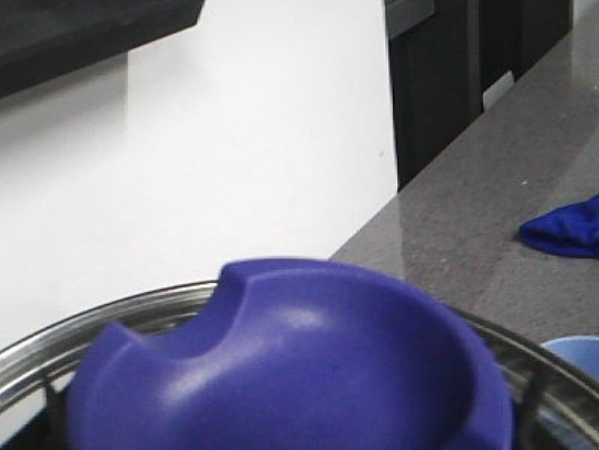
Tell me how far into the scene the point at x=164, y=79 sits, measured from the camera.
The camera is 55.3 cm from the point at x=164, y=79.
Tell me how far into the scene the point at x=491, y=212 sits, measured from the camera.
The camera is 84.7 cm from the point at x=491, y=212.
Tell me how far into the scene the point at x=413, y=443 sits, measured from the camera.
The camera is 9.2 cm from the point at x=413, y=443.
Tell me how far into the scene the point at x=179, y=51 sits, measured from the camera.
The camera is 56.3 cm from the point at x=179, y=51.
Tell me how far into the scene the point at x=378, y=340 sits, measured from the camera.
The camera is 10.4 cm from the point at x=378, y=340.
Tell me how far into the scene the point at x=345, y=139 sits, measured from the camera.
The camera is 80.0 cm from the point at x=345, y=139.
